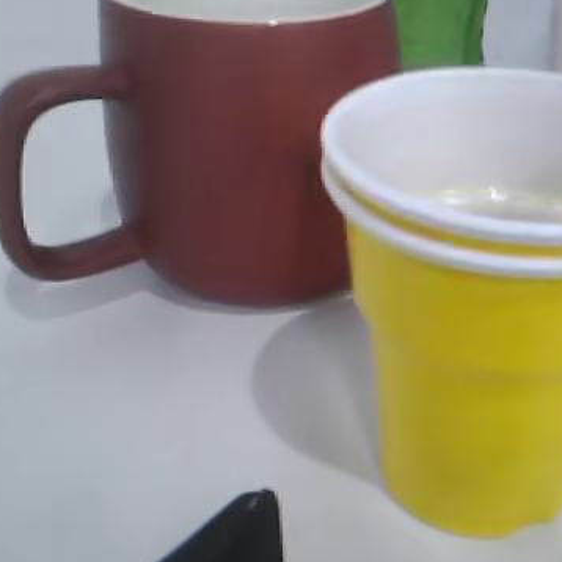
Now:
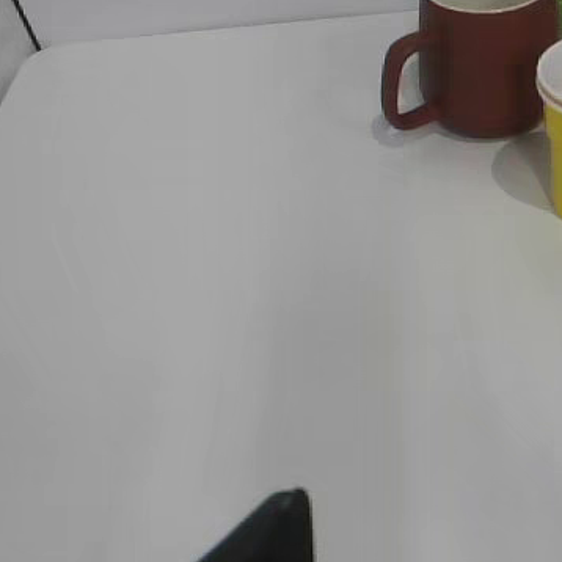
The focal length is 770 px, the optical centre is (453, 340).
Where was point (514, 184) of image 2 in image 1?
[296, 408]
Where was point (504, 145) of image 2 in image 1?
[290, 320]
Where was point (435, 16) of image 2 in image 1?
[127, 33]
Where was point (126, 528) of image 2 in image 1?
out of view
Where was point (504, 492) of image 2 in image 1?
out of view
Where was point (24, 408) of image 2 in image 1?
out of view
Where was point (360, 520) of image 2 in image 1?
out of view
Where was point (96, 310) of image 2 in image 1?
out of view
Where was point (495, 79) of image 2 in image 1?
[259, 178]
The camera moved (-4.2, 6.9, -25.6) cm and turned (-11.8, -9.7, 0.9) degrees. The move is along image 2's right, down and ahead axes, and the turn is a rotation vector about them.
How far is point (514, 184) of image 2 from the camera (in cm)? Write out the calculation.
Same point in image 1: (296, 408)
Lens distortion: small
Corrected for the turn = (296, 408) rotated by (11.8, 9.7, -0.9) degrees = (428, 250)
Parallax in x = 428 - 514 = -86 px
Pixels from centre = 428 - 453 = -25 px
Depth = (focal length * move right - pixels from centre * move ahead) / parallax = (770 * (-4.2) - (-25) * (-25.6)) / (-86) = (-3234 - 640) / (-86) = -3874 / (-86) = 45.0 cm
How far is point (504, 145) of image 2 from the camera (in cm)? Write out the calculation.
Same point in image 1: (290, 320)
Lens distortion: small
Corrected for the turn = (290, 320) rotated by (11.8, 9.7, -0.9) degrees = (419, 162)
Parallax in x = 419 - 504 = -85 px
Pixels from centre = 419 - 453 = -34 px
Depth = (focal length * move right - pixels from centre * move ahead) / parallax = (770 * (-4.2) - (-34) * (-25.6)) / (-85) = (-3234 - 870.4) / (-85) = -4104.4 / (-85) = 48.3 cm
